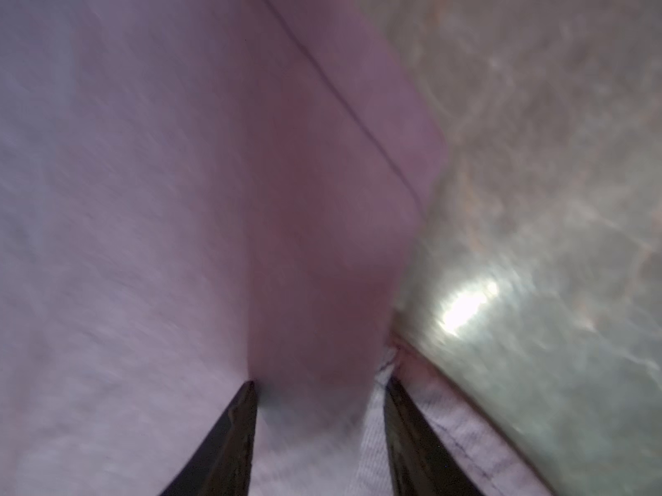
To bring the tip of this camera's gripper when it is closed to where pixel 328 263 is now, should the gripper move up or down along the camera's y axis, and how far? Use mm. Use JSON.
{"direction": "up", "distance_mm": 44}

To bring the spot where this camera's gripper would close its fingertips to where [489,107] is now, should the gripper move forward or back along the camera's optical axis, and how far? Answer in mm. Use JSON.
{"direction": "back", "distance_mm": 18}

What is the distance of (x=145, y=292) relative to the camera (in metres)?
0.105

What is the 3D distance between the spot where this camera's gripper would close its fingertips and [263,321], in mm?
32

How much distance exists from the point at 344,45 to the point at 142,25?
6.3cm

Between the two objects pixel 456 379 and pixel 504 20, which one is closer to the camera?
pixel 504 20

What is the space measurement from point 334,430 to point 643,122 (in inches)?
5.14

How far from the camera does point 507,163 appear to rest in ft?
0.267

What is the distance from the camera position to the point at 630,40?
0.071 m

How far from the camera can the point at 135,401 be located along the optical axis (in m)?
0.119

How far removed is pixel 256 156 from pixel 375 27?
4.8cm

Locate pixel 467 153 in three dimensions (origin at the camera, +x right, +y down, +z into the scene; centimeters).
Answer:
(3.9, -2.5, 8.2)

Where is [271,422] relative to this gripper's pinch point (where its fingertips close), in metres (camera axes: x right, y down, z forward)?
(-0.020, 0.018, 0.019)

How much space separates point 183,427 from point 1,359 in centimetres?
9.4

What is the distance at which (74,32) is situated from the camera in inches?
3.30

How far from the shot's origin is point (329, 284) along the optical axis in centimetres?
9.7

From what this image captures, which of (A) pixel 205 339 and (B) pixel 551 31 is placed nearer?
(B) pixel 551 31

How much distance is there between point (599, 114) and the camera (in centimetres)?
7.6

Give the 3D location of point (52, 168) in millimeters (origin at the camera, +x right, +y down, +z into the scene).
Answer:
(-102, -27, 96)

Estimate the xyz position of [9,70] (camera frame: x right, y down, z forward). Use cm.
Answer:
(-11.2, -5.7, 8.9)

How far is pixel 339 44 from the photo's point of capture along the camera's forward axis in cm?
7.8

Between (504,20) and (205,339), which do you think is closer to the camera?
(504,20)

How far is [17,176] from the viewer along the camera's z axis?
9.8 cm

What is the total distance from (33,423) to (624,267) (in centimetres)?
24.9
